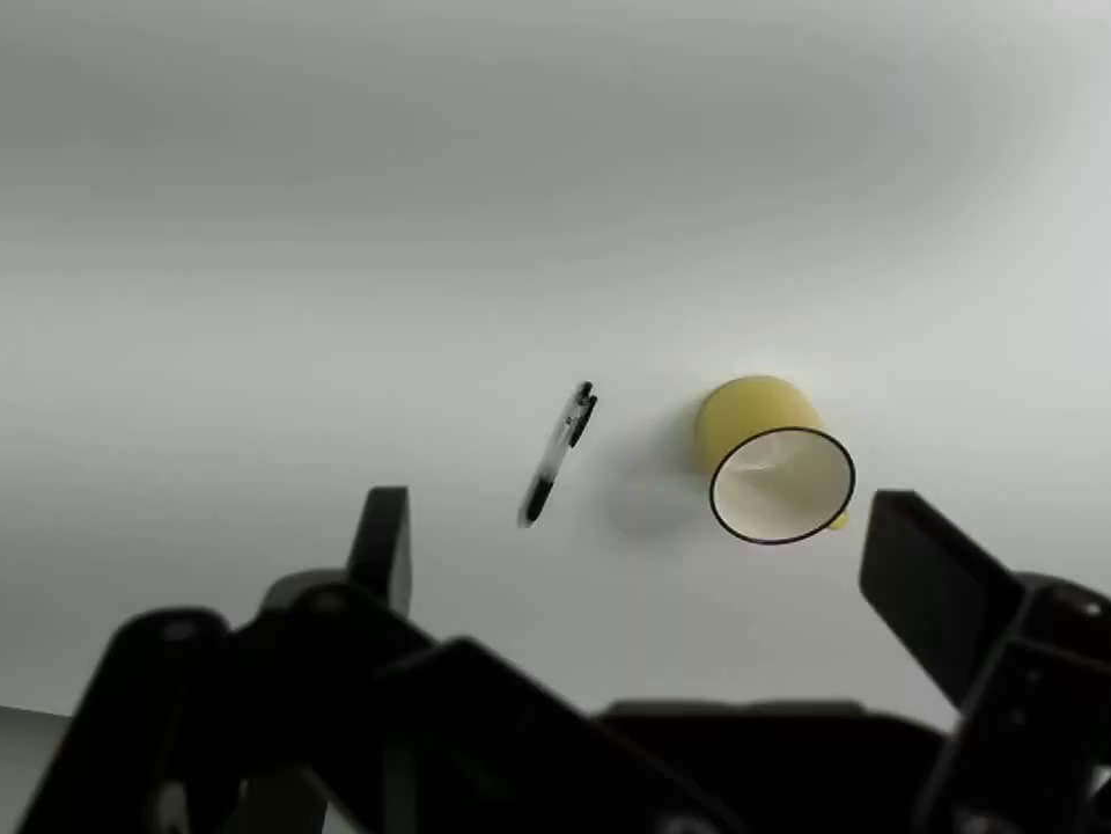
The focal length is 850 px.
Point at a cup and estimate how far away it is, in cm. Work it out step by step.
Position in the image: (780, 465)
Opposite edges: (755, 375), (795, 539)
Span in the image = √((795 - 755)² + (539 - 375)²) = 169 px
Actual span ≈ 11.9 cm
Depth = focal length · actual span / span in the image = 850 · 11.9 / 169 = 59.9 cm
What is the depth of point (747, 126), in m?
0.532
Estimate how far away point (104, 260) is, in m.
0.593
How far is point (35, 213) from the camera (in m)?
0.576
